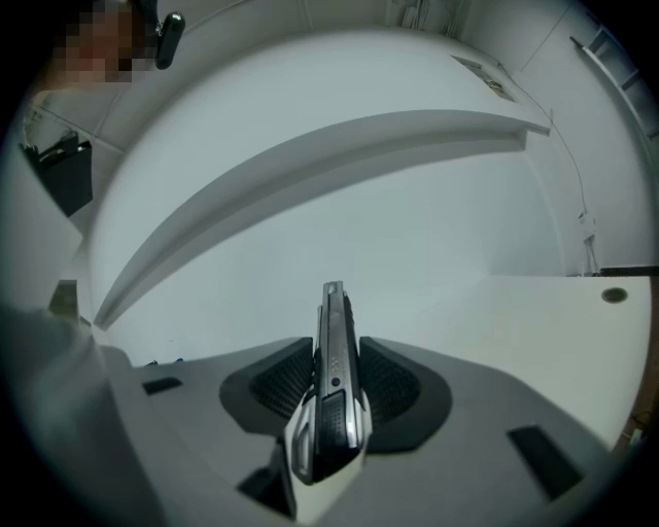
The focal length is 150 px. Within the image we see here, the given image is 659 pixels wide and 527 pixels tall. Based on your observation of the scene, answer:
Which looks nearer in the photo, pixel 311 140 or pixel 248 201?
pixel 311 140

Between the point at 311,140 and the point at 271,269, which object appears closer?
the point at 311,140

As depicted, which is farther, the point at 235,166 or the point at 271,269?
the point at 271,269

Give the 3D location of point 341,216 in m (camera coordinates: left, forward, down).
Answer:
(-0.039, 0.561, -0.166)

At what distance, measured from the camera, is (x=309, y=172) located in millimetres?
572

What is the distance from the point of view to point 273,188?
579 mm

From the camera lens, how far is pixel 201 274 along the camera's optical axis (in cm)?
60.3

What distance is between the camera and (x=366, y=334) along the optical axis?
54.9 cm

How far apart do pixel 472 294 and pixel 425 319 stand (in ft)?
0.796

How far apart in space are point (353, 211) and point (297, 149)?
0.993 feet

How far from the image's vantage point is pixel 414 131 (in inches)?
19.91

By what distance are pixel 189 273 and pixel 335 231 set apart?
72.8 cm

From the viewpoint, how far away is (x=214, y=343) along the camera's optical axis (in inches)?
23.73

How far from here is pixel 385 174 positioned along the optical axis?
55.2 centimetres

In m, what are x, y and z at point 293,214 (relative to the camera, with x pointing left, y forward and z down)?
(0.141, 0.573, -0.179)

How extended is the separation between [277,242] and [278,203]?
0.158m

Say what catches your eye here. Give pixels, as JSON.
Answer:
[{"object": "utility knife", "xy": [332, 380]}]

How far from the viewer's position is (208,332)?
1.983 feet
